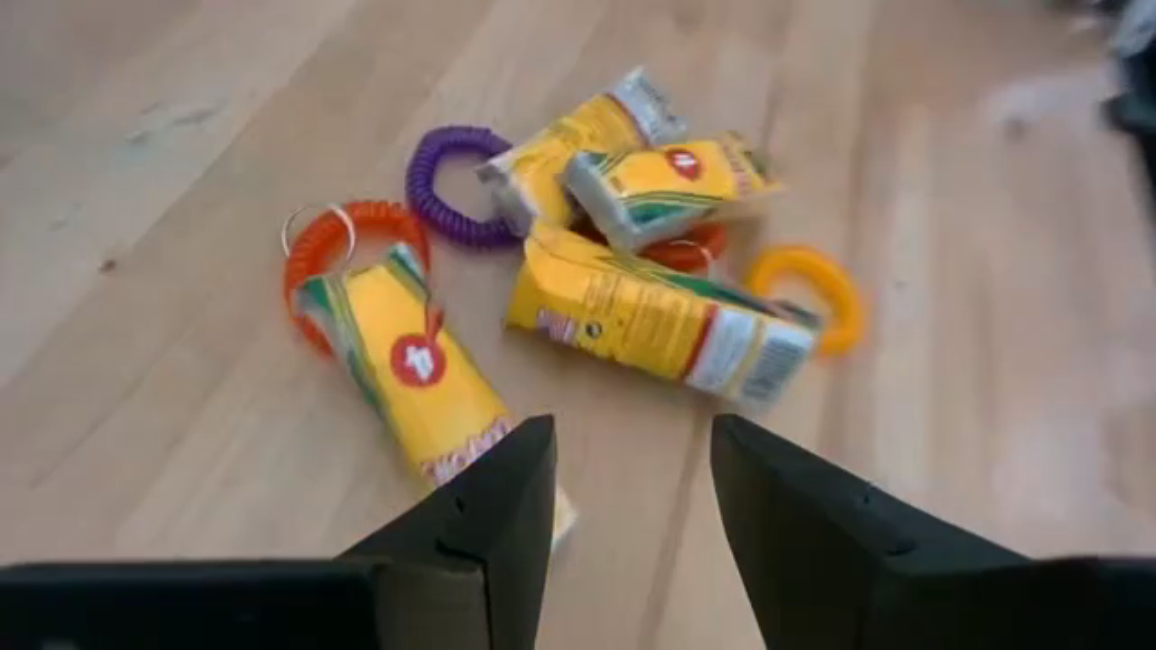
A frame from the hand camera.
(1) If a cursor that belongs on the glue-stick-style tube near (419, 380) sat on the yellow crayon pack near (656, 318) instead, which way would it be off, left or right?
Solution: right
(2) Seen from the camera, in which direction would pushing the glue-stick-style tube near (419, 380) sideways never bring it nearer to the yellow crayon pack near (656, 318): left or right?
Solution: left
